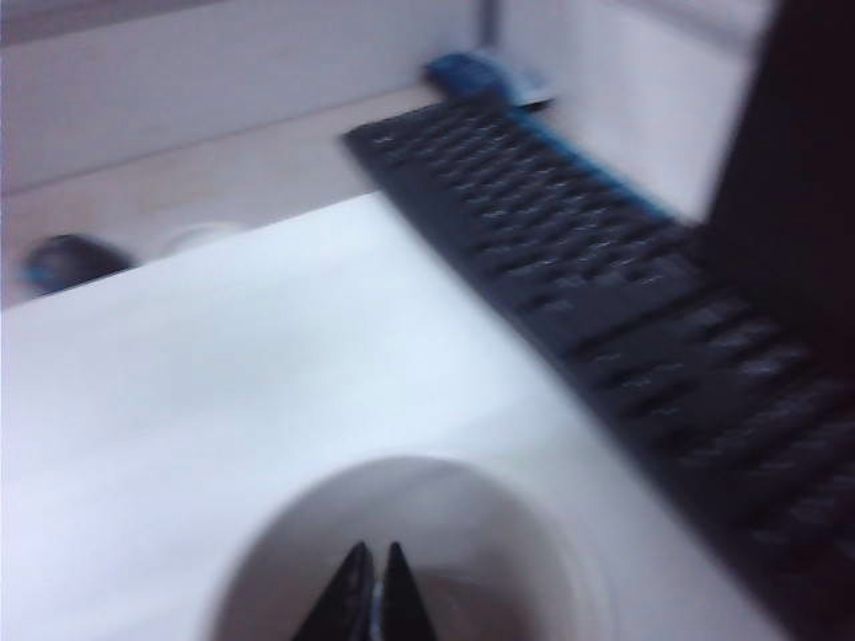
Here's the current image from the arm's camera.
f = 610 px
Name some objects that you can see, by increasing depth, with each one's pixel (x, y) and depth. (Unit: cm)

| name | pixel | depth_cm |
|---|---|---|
| black monitor | [780, 223] | 22.0 |
| black keyboard | [738, 418] | 27.3 |
| black computer mouse | [60, 262] | 46.7 |

